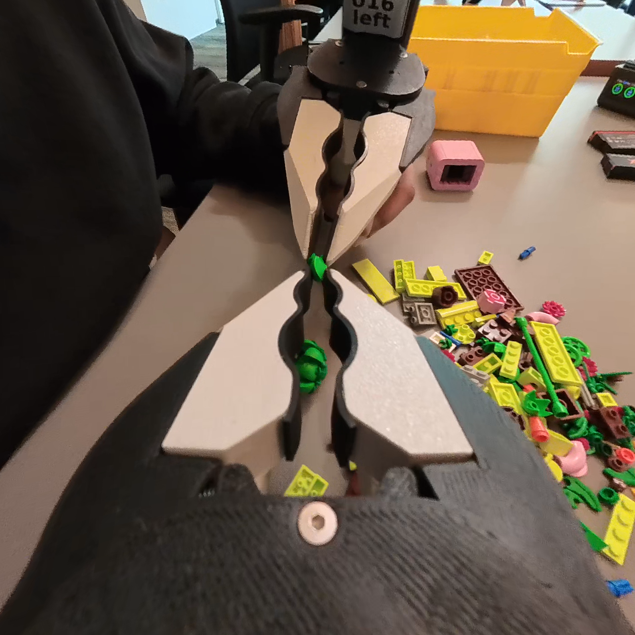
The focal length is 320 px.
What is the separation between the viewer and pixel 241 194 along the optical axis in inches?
13.55

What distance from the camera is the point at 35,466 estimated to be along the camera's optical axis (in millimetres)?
184

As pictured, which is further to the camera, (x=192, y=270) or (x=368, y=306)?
(x=192, y=270)

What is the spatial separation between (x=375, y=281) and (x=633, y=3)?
187.58 inches

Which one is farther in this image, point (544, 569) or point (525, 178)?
point (525, 178)

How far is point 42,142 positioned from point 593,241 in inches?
16.91

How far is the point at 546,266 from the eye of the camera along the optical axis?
26.9 cm

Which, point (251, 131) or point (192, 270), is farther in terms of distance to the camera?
point (251, 131)

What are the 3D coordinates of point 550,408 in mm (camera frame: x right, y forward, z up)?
(129, 180, -49)

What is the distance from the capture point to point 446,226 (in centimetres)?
30.4

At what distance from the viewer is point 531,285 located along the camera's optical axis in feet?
0.840

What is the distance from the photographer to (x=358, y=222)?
155 mm

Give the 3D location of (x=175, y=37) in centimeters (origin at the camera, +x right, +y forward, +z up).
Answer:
(-14.7, 31.6, 29.0)

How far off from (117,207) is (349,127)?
0.179 m

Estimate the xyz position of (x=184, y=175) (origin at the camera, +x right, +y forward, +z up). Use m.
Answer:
(-0.155, 0.367, 0.167)

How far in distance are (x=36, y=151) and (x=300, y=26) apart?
1925mm

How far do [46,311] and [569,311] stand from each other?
355 mm

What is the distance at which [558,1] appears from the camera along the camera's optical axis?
0.899 m

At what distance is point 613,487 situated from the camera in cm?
16.7

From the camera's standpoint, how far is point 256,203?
0.335m

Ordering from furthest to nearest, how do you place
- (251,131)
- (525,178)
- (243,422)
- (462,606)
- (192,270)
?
(525,178), (251,131), (192,270), (243,422), (462,606)

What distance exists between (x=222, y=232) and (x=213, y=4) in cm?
524.2

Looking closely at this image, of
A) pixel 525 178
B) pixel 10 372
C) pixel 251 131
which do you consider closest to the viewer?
pixel 10 372
